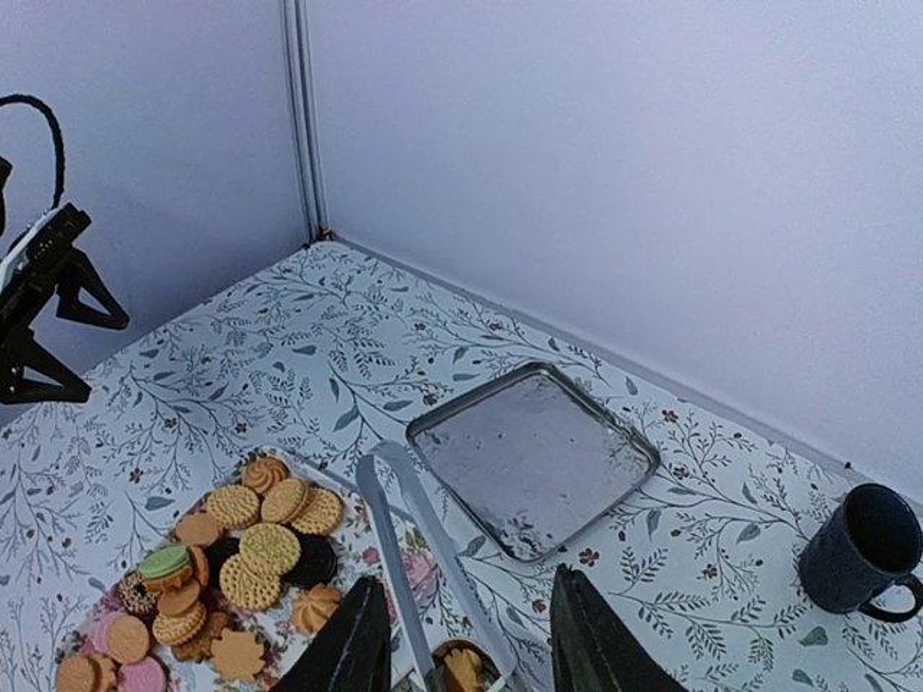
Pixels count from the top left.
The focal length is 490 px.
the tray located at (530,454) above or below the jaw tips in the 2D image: above
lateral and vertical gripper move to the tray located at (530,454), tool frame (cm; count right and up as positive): 6, -20
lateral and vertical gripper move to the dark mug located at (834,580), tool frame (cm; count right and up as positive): 29, -20
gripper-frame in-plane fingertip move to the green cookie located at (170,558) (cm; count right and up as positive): -23, -20
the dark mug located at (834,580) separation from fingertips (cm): 37
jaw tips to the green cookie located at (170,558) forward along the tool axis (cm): 15
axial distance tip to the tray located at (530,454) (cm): 30
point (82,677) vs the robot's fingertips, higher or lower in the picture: lower
